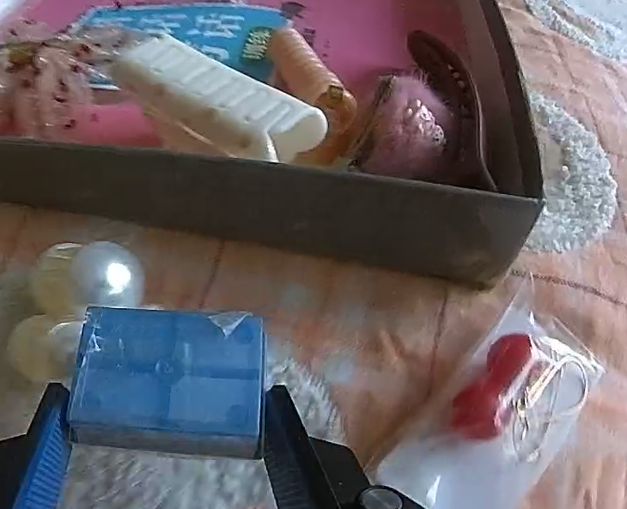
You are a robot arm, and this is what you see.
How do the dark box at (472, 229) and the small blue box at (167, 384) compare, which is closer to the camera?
I'd say the small blue box.
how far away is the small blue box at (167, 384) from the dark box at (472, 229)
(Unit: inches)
The distance is about 3.8 inches.
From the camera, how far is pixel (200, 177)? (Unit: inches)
Looks like 5.9 inches.
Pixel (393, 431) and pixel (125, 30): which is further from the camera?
Pixel (125, 30).
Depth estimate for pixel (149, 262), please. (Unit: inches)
About 6.8 inches.
